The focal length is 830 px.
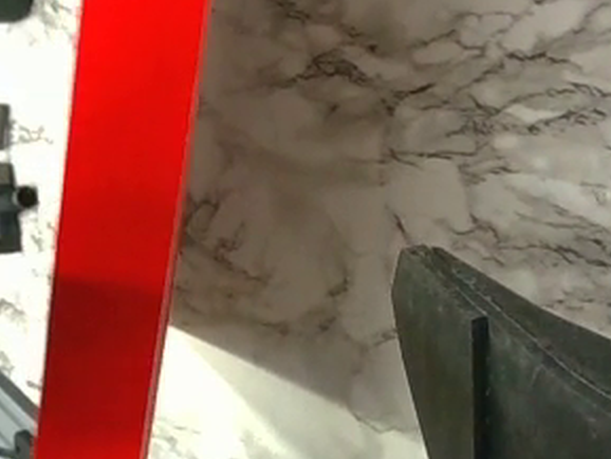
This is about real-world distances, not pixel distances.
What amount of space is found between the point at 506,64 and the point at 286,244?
15.2 centimetres

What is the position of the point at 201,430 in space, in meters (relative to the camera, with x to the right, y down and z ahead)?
(-0.062, 0.118, 0.500)

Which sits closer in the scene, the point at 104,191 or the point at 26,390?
the point at 104,191

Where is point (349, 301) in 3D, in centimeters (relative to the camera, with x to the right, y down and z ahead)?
(2.0, 3.3, 39.4)

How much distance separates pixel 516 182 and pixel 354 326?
11.2cm

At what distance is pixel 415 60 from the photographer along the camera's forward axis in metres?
0.348

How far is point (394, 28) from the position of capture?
0.355 metres

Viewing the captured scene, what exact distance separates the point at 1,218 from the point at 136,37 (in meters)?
0.564

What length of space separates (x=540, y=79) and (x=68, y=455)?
220 millimetres

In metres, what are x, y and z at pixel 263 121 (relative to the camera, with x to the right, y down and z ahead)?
(-0.022, -0.056, 0.426)

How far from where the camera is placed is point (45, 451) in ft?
0.517

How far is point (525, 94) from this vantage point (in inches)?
12.30

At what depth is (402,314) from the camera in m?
0.145

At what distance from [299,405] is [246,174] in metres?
0.121

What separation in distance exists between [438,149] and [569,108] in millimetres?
60

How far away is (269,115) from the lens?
1.381 feet

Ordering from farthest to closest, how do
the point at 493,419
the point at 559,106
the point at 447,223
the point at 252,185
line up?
the point at 252,185 > the point at 447,223 > the point at 559,106 > the point at 493,419

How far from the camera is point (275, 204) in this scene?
1.397ft

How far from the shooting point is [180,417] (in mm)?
515

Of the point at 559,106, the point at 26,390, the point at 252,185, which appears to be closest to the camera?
the point at 559,106

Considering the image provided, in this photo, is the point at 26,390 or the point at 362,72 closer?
the point at 362,72

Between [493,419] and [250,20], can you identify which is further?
[250,20]

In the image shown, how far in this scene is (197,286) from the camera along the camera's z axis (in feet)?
1.593
